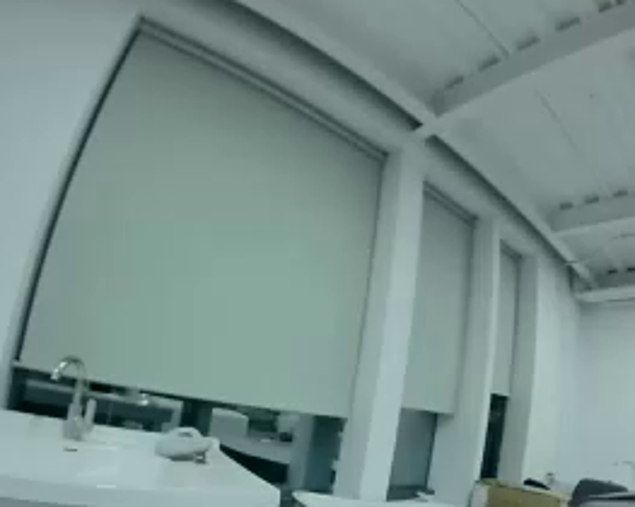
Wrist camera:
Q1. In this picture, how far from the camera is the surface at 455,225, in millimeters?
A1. That's 2625 millimeters.

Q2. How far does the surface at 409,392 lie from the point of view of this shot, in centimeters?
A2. The camera is 202.2 centimeters from the surface at 409,392.

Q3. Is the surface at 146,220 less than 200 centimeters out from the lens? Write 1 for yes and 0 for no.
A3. 1

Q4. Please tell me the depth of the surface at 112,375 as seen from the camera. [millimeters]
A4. It's about 1127 millimeters away.

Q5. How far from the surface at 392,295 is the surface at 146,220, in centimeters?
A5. Estimated: 121.1 centimeters.

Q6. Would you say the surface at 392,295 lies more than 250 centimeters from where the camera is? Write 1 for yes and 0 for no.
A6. 0

